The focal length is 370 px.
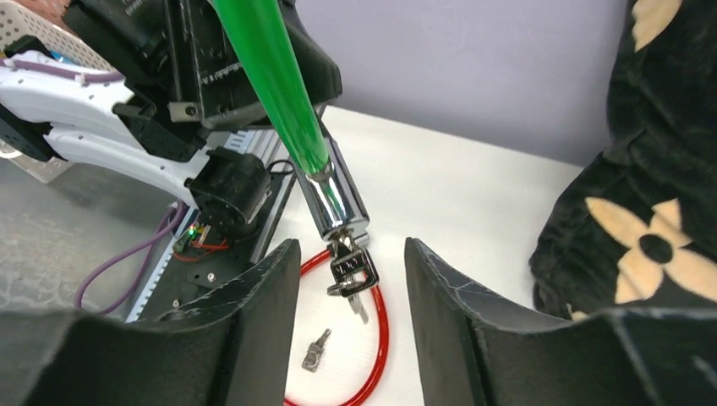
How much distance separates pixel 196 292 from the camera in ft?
1.578

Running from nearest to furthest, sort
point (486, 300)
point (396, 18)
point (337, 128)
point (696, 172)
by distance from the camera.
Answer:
point (486, 300), point (696, 172), point (396, 18), point (337, 128)

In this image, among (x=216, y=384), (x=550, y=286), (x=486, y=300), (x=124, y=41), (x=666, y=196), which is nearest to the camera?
(x=216, y=384)

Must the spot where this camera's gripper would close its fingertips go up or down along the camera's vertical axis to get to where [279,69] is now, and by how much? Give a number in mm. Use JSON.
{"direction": "up", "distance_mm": 48}

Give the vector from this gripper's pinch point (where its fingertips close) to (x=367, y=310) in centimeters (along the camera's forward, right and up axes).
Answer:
(34.4, 1.6, -12.7)

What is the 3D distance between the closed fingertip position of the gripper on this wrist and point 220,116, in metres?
0.107

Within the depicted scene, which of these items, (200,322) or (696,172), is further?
(696,172)

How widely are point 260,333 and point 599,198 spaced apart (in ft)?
1.650

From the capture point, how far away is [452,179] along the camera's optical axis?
61.5cm

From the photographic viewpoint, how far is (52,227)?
1.697ft

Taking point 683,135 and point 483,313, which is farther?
point 683,135

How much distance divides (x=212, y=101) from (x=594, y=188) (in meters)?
0.471

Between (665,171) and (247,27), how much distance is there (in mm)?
492

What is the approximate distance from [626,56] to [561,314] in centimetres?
32.6

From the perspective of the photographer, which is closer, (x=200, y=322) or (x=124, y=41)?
(x=200, y=322)

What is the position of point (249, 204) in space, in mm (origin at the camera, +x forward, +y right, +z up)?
(427, -125, 0)

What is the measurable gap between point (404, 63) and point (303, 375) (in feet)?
1.625

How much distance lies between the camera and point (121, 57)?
0.261 meters

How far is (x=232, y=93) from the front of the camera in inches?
7.78

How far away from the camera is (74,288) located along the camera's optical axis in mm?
477

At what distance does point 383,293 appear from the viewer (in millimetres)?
508

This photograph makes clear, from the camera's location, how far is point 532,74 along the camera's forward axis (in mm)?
566

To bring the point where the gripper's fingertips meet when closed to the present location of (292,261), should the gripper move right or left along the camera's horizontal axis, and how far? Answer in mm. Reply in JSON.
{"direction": "left", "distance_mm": 20}

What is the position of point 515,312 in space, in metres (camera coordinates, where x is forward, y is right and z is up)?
(0.075, 0.033, -0.022)

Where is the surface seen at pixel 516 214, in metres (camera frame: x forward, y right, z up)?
(0.591, 0.258, -0.016)

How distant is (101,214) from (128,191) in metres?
0.048

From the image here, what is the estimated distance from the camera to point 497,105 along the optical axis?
2.068 feet
